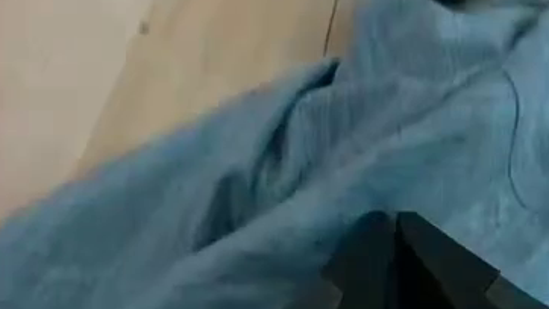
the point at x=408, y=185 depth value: 11.6 centimetres
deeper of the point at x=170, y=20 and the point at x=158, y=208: the point at x=170, y=20
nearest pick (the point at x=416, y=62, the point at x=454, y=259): the point at x=454, y=259
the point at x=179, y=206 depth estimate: 12.3 centimetres
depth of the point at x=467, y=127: 11.6 centimetres
